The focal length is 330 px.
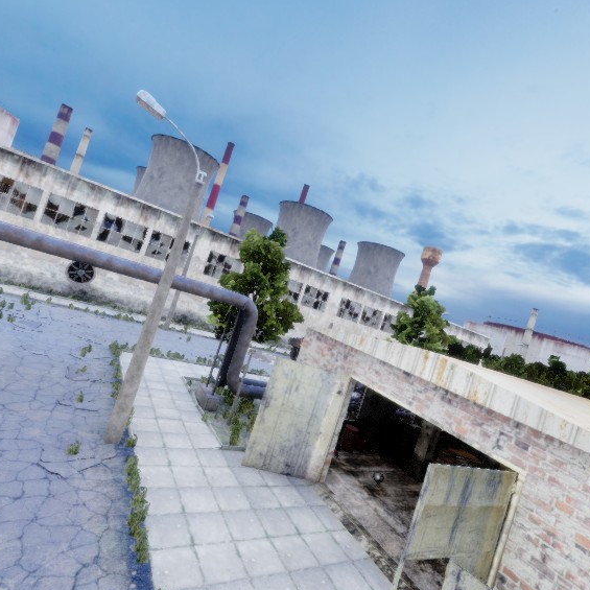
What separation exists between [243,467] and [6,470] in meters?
6.50

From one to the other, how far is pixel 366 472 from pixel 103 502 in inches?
391

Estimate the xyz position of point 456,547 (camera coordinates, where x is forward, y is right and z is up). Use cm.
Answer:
(678, 315, -492)

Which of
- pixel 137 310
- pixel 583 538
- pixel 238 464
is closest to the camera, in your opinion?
pixel 583 538

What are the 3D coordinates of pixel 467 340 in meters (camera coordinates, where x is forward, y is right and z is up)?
(57.92, 29.27, -7.77)

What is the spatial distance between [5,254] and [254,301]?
2239cm

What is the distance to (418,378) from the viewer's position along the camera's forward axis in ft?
32.4

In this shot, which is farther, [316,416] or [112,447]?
[316,416]

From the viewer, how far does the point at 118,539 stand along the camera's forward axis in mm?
7203

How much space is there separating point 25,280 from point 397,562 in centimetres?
3100

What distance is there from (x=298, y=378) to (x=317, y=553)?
4720mm

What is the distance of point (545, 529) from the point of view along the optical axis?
22.3 ft

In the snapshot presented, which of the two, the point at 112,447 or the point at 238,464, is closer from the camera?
the point at 112,447

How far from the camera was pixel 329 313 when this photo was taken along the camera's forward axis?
42.3 meters

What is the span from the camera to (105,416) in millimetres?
11802

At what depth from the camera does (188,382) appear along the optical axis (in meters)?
17.1

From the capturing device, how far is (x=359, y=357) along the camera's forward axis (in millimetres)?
11975

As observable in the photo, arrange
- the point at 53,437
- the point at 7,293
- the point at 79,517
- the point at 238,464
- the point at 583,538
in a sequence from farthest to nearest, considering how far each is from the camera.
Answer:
the point at 7,293 → the point at 238,464 → the point at 53,437 → the point at 79,517 → the point at 583,538

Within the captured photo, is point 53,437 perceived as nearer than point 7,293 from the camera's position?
Yes

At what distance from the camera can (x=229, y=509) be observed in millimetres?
9303

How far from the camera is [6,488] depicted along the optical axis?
24.5ft

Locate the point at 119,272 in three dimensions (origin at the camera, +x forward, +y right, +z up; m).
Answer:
(12.56, -6.70, 0.88)

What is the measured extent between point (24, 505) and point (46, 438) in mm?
2766
